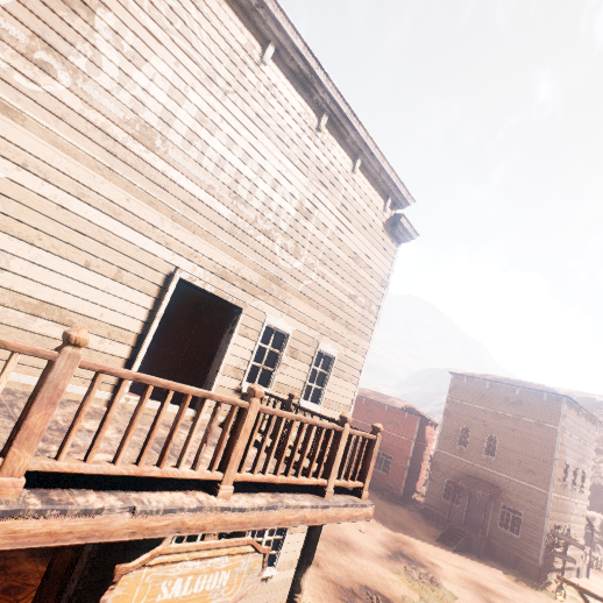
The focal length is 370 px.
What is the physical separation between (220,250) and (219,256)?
121mm

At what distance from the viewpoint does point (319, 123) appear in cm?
874

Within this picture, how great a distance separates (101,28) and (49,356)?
17.2ft

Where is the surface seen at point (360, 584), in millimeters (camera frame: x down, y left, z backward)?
(10723, -2250, -14763)

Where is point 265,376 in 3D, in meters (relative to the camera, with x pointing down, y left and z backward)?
(2.66, 1.27, -13.61)

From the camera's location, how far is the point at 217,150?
6.87 metres

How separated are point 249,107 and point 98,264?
425 centimetres

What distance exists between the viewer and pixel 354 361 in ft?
36.1

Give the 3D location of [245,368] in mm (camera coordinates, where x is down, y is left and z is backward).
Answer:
(1384, 1185, -7966)

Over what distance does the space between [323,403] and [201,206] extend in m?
6.03

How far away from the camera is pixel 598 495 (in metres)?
41.4

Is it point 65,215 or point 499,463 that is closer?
point 65,215

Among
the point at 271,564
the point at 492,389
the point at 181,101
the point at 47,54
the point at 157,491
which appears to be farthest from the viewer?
the point at 492,389

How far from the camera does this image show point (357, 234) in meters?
10.5

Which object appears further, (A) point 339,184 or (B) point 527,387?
(B) point 527,387

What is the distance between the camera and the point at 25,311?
5052 millimetres

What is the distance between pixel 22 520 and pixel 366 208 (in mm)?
9816

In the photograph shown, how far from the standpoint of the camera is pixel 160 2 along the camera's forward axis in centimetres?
580

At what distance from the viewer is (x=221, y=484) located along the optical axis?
12.5 feet

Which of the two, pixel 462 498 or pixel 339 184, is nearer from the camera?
pixel 339 184

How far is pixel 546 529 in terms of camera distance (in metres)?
23.1

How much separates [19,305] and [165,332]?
4.43m

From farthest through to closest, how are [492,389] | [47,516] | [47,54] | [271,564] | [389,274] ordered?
1. [492,389]
2. [389,274]
3. [271,564]
4. [47,54]
5. [47,516]
